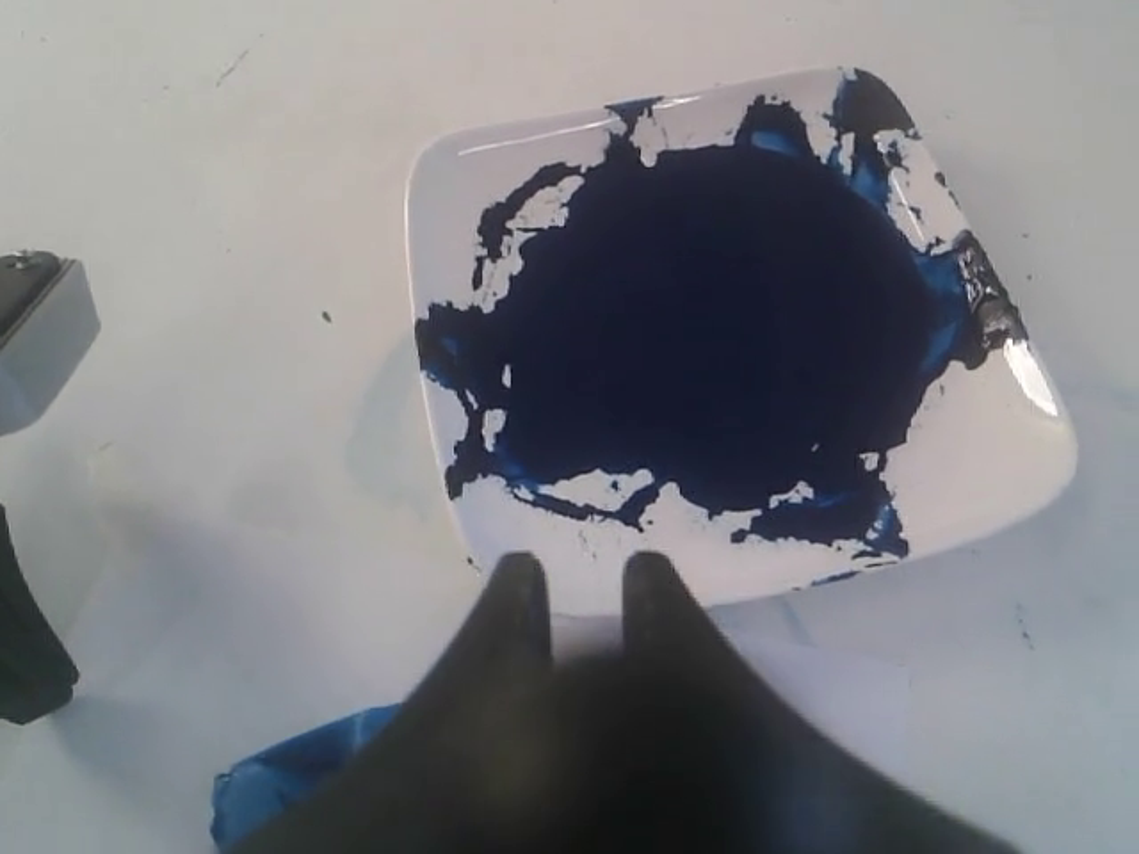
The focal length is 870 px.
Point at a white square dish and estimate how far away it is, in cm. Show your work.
Position in the image: (1006, 463)
Edges: (426, 402), (1004, 288)
Apparent size = sqrt((1004 - 426)**2 + (402 - 288)**2) = 589 px
Real size ~ 24.1 cm
Depth = focal length * real size / apparent size = 870 * 24.1 / 589 = 35.6 cm
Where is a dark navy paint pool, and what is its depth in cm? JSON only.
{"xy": [712, 340], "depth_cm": 37.3}
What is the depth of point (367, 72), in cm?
46.8
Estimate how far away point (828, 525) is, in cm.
32.9
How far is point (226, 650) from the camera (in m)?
0.324
